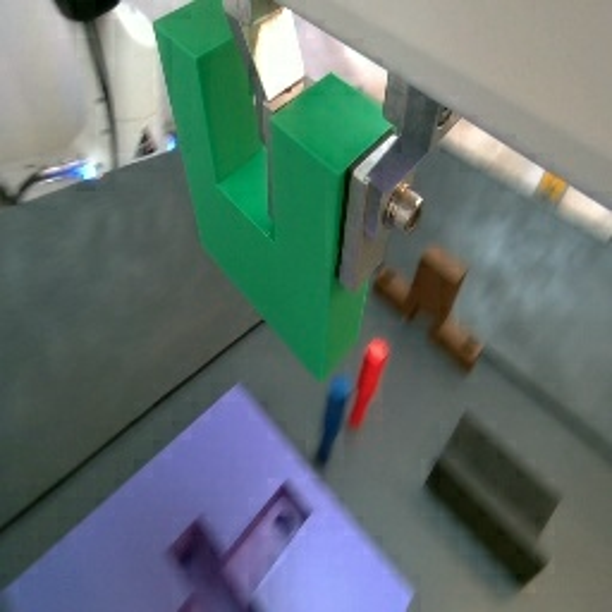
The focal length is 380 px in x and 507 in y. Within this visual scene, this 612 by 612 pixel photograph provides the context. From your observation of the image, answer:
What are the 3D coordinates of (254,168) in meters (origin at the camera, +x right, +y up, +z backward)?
(-0.021, 0.051, -0.180)

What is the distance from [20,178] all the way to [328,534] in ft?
2.441

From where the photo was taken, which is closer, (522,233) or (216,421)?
(216,421)

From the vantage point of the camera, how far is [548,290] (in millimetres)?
562

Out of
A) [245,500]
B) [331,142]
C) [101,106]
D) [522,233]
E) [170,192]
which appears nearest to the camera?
[331,142]

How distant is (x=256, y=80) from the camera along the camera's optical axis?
0.123m

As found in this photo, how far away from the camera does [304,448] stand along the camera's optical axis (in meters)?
0.448

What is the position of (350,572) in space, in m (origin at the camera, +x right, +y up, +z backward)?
(0.044, -0.171, -0.320)

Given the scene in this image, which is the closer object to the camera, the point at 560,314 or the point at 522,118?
the point at 522,118

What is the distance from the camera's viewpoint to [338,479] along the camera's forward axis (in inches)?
16.95

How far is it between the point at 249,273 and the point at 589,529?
0.490m

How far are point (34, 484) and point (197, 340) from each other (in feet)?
0.661

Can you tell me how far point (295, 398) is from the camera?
0.488 m

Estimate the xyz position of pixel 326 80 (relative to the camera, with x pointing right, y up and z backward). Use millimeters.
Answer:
(10, 62, -134)

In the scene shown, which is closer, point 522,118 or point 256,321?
point 522,118

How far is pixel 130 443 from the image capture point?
0.418m

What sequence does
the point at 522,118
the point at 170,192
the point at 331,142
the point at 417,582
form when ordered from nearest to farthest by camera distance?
the point at 522,118
the point at 331,142
the point at 417,582
the point at 170,192

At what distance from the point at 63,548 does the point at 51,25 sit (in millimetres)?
703

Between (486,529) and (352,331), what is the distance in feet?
1.052

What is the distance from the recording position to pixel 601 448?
1.680ft

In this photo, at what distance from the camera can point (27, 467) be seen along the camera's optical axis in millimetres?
362

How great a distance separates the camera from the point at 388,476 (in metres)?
0.441

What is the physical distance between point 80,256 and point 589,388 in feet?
2.198
